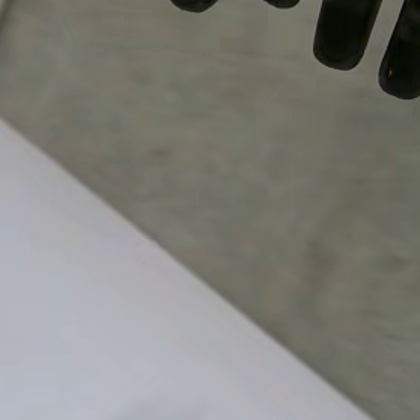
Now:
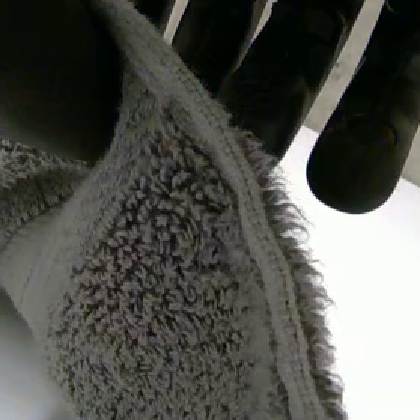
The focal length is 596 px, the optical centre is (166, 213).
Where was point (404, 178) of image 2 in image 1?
out of view
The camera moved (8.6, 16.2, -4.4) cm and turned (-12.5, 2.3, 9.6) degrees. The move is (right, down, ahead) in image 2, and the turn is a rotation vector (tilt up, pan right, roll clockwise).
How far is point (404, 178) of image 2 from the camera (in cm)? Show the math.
Same point in image 1: out of view, so can't triangulate
Depth: about 65.0 cm
